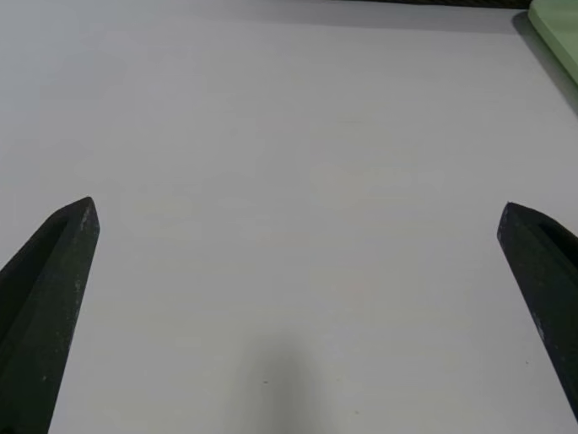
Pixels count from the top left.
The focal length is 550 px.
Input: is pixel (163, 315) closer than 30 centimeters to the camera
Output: yep
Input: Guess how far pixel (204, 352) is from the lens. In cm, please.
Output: 19.8
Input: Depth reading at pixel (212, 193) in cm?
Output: 26.3
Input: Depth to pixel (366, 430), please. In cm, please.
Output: 18.2
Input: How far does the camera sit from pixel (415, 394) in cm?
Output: 19.3
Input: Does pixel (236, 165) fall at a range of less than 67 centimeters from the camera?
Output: yep
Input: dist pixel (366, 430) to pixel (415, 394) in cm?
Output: 2.3
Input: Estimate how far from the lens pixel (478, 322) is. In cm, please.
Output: 21.9
